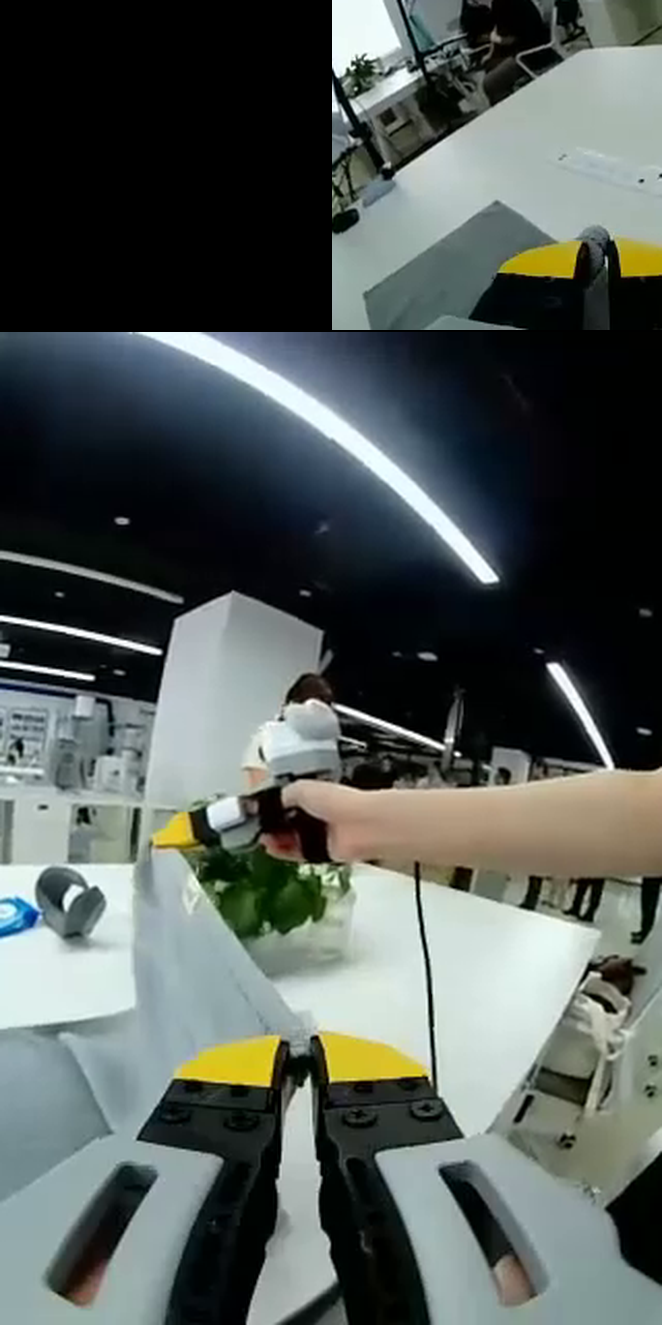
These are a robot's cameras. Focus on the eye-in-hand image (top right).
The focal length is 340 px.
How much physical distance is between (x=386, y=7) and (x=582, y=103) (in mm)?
4362

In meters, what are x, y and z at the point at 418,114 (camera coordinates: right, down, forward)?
(-0.815, -0.474, 3.369)

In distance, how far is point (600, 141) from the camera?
66.6cm

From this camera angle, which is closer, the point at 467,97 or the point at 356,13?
the point at 467,97

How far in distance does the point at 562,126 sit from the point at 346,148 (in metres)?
0.690

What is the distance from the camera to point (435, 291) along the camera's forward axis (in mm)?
522

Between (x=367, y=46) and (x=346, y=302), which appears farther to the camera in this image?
(x=367, y=46)

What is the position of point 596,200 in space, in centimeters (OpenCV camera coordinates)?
(15.9, 6.1, 53.3)

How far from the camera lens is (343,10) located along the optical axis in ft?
13.011

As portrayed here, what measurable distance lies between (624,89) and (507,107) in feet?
1.325

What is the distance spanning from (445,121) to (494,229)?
2.544 meters

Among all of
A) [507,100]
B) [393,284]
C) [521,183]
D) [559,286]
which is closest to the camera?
[559,286]

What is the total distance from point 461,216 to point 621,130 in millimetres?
375

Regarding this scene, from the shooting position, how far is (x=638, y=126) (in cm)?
64.5

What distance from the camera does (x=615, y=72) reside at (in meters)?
0.937

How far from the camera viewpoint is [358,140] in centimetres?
108.6

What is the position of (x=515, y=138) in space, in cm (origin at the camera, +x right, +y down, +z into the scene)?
(4.7, -6.7, 85.9)

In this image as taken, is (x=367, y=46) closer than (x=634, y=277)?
No

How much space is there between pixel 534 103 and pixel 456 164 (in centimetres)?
31.1

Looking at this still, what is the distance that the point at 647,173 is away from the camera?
524 millimetres

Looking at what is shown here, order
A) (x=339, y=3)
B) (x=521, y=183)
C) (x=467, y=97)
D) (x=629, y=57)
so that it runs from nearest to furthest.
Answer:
1. (x=521, y=183)
2. (x=629, y=57)
3. (x=467, y=97)
4. (x=339, y=3)

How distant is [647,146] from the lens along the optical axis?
577 millimetres

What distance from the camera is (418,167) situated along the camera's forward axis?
38.41 inches
